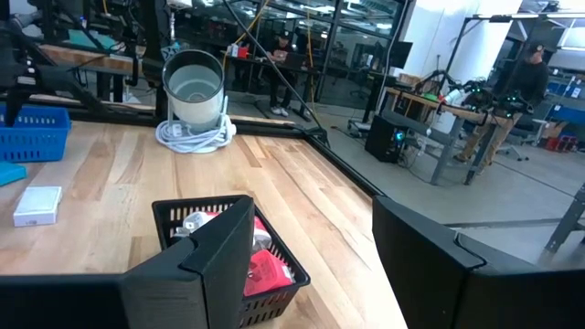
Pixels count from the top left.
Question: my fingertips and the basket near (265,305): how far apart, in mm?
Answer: Roughly 180 millimetres

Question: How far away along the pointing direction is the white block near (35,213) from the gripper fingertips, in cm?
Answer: Roughly 18.6 centimetres

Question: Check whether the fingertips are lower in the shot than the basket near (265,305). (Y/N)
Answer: N

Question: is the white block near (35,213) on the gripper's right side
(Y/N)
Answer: N

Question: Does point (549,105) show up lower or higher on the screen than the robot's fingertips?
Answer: Higher

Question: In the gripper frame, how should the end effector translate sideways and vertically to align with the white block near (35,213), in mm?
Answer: Left by 291 millimetres, then down by 107 millimetres

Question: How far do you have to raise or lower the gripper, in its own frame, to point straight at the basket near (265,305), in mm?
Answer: Down by 147 millimetres

